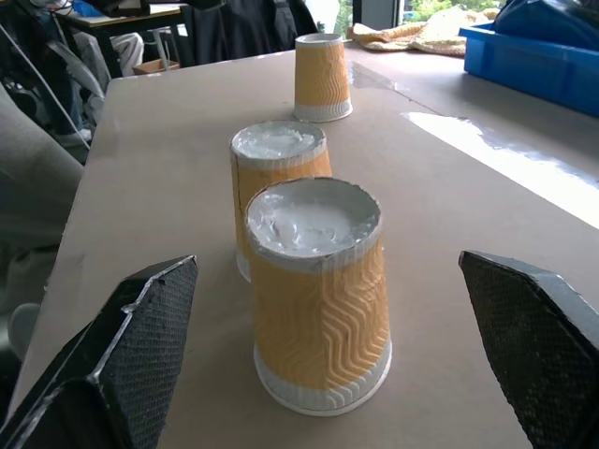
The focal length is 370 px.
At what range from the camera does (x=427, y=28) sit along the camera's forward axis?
0.658 meters

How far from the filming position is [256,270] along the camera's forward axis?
0.141 meters

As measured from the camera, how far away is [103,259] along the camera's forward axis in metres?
0.264

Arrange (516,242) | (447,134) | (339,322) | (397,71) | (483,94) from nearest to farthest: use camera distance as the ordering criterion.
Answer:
(339,322), (516,242), (447,134), (483,94), (397,71)

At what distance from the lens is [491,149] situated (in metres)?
0.341

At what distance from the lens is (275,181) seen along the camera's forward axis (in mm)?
192

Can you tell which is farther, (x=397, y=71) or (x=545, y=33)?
(x=397, y=71)

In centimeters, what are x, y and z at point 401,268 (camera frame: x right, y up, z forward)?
(6.4, -2.7, 22.7)

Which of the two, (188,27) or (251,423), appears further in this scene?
(188,27)

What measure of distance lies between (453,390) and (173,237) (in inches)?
8.20

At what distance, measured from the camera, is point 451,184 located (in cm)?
29.8

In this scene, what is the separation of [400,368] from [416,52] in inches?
24.13

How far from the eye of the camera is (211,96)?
539mm

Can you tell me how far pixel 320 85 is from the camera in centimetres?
40.2

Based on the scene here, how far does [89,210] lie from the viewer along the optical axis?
318 mm

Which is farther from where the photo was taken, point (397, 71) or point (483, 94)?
point (397, 71)

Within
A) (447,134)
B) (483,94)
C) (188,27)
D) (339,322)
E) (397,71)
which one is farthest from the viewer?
(188,27)

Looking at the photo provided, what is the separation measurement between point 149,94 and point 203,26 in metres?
0.683

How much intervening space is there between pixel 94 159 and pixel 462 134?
0.388 metres

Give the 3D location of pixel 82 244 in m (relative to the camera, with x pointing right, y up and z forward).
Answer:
(-0.163, -0.015, 0.280)

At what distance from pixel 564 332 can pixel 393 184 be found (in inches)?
9.87

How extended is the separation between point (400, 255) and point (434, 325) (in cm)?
5.5

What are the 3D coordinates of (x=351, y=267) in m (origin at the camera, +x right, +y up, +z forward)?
(0.019, -0.015, 0.131)
